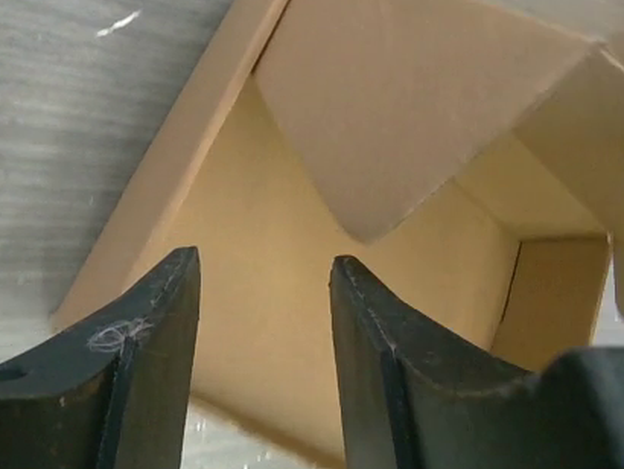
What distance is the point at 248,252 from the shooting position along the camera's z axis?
11.32 inches

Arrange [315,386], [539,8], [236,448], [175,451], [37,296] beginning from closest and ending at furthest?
[175,451], [37,296], [236,448], [315,386], [539,8]

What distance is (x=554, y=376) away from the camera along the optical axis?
4.2 centimetres

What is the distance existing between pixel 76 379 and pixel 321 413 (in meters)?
0.256

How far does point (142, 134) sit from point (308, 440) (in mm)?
172

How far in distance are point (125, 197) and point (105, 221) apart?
0.014 m

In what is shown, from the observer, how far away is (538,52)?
0.453 feet

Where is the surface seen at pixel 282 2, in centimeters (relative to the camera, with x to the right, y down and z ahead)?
(-1.1, -8.6, 21.4)

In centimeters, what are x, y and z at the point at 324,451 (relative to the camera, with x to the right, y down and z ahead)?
(0.6, 11.0, 31.4)

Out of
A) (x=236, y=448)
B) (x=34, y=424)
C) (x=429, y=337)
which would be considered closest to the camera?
(x=34, y=424)

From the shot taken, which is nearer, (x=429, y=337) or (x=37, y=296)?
(x=429, y=337)

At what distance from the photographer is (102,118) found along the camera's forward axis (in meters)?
0.248

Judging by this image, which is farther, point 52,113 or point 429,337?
point 52,113

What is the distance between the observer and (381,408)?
0.273 ft

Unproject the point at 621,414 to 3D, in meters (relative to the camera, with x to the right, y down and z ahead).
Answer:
(0.017, 0.010, 0.035)

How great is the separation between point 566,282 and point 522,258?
35mm

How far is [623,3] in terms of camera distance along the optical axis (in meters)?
0.519

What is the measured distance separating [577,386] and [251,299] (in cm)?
25.5

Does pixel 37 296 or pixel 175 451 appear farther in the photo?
pixel 37 296

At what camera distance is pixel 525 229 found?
15.65 inches

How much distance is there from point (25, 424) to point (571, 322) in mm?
370

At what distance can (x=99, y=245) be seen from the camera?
9.42 inches

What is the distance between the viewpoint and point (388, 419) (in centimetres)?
7.7
